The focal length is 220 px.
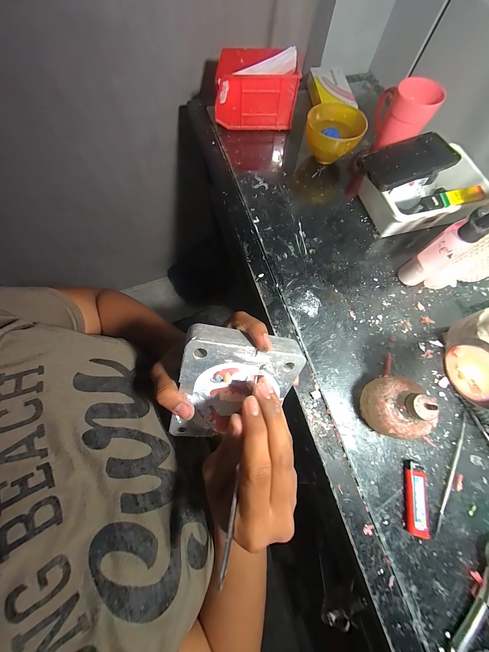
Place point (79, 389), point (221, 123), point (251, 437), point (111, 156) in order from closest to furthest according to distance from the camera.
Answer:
point (251, 437)
point (79, 389)
point (221, 123)
point (111, 156)

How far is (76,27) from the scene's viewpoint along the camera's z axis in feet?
1.346

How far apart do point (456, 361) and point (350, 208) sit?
1.065 ft

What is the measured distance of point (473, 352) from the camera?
0.231m

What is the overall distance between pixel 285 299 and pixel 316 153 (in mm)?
310

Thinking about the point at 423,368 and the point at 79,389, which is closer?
the point at 79,389

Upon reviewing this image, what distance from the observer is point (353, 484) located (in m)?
0.278

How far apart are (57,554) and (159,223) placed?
0.866m

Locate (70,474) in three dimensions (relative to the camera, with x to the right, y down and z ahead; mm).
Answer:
(-134, 115, 167)

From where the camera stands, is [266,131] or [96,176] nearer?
[266,131]

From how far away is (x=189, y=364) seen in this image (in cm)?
18.4

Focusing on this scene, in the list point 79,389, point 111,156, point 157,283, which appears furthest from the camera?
point 157,283

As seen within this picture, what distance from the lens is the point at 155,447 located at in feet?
0.752

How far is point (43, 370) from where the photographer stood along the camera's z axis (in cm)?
19.5

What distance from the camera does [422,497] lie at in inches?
10.43

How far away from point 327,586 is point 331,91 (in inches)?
37.44

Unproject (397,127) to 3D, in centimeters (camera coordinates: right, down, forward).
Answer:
(28.9, -37.5, 40.8)

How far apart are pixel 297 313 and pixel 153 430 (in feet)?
0.840

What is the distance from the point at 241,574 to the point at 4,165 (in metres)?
0.950

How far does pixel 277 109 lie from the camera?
44.3 centimetres

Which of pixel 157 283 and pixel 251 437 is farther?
pixel 157 283

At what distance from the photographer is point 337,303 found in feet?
1.168

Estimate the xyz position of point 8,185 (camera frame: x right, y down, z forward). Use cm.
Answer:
(-62.5, -37.3, 57.1)
